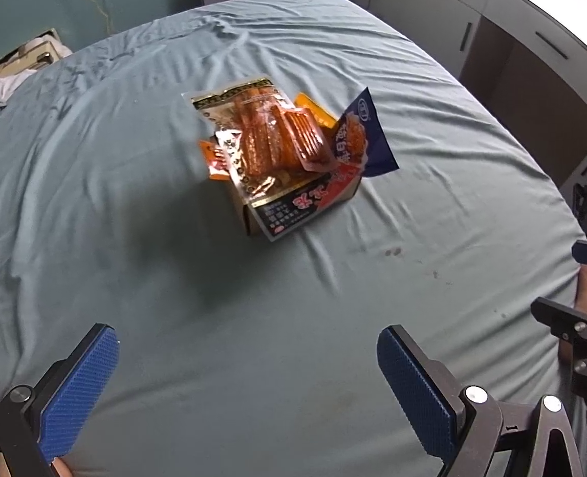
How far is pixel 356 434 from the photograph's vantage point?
319mm

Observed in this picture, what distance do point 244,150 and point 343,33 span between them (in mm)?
587

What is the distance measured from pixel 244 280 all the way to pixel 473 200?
0.404 m

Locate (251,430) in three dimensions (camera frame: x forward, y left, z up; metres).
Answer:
(0.315, 0.041, -0.221)

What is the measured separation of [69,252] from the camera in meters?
0.392

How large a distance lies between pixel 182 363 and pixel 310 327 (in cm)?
16.2

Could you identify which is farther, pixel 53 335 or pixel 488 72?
pixel 488 72

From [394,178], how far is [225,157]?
27.3cm

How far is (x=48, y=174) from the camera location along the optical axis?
46.2 centimetres

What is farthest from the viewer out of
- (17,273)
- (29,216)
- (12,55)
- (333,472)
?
(12,55)

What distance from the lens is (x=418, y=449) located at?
12.18 inches

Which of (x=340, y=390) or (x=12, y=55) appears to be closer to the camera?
(x=340, y=390)

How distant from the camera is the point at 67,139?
0.506m

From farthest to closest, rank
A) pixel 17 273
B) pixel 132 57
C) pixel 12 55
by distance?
1. pixel 12 55
2. pixel 132 57
3. pixel 17 273

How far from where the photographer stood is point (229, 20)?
746mm

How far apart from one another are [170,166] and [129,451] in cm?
43.0

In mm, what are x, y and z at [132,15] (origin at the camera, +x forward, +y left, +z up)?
(1332, 887, 1315)

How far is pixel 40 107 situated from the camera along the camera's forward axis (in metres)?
0.569

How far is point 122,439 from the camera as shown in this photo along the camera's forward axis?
0.285m

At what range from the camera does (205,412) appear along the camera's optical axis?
1.044ft

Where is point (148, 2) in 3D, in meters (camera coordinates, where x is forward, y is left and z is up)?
(1.313, 0.783, 1.376)

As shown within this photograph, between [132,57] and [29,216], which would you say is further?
[132,57]

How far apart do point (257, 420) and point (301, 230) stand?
0.256 meters
